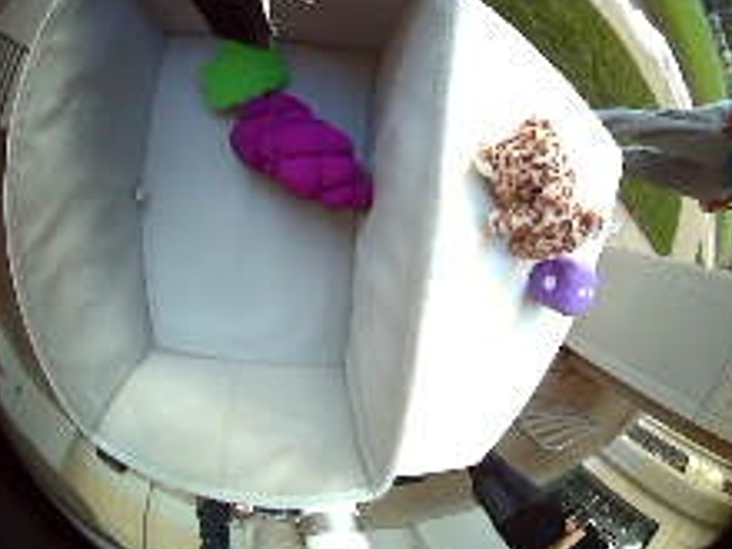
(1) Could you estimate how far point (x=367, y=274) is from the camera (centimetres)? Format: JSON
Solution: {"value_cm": 18.3}
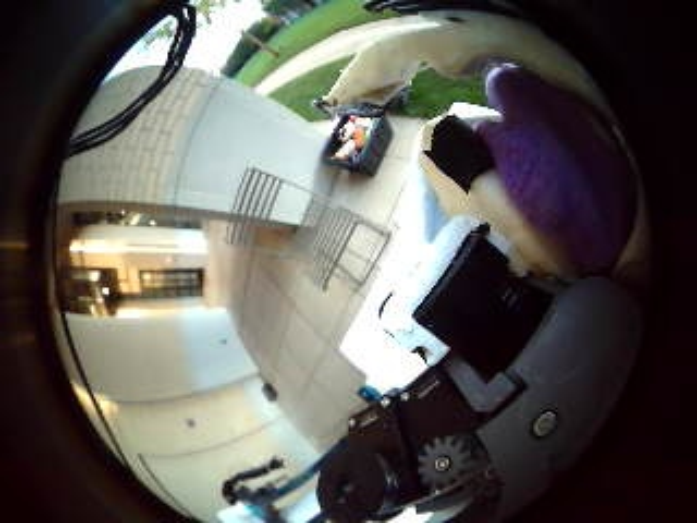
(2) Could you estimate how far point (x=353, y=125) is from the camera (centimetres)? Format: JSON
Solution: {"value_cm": 101.2}
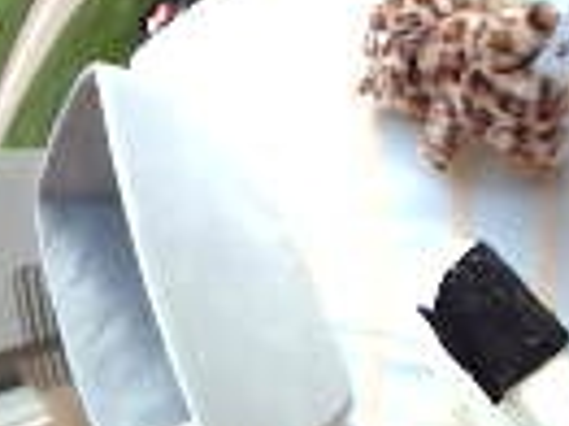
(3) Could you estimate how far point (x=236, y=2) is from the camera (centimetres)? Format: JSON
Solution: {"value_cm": 35.1}
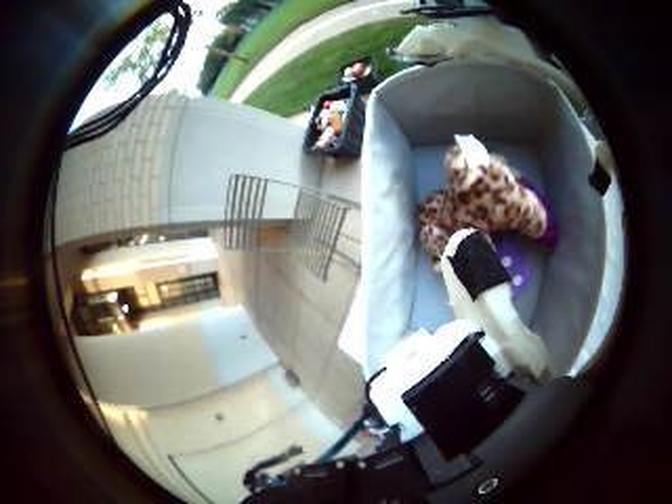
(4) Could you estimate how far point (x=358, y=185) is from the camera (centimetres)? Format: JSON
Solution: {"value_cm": 115.4}
